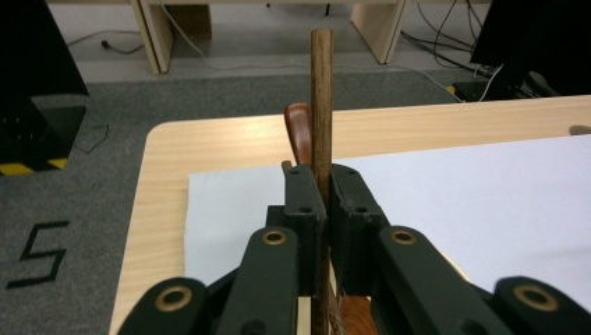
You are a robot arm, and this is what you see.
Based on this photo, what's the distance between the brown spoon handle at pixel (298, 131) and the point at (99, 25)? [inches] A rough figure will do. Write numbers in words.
Eighty-four inches
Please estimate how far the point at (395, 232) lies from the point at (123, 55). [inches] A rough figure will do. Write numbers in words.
Seventy-four inches
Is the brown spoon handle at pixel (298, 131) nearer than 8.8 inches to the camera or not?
Yes
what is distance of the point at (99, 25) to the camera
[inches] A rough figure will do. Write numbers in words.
Seventy inches
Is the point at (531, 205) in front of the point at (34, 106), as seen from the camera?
Yes
